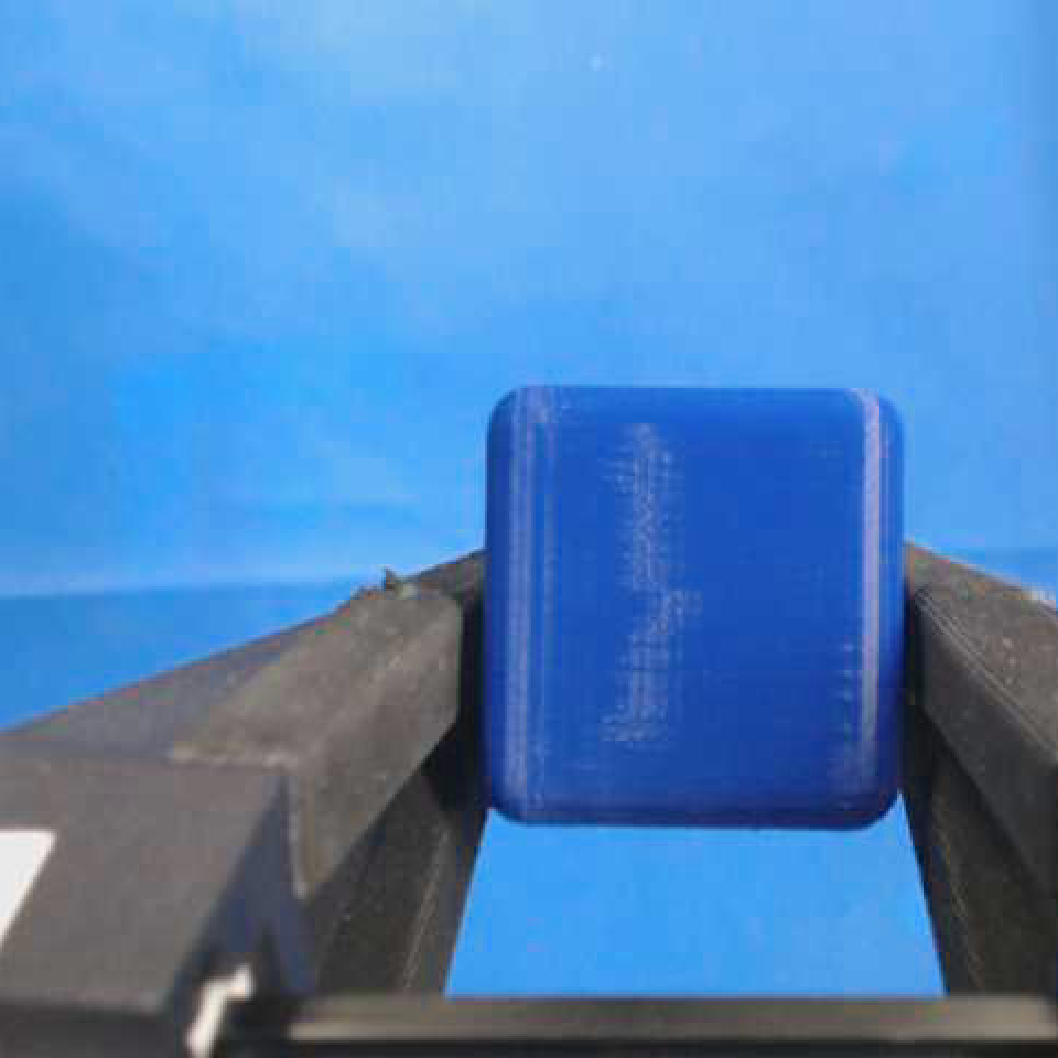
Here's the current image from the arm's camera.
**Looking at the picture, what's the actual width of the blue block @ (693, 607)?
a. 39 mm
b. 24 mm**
a

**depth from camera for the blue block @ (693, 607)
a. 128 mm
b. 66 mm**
a

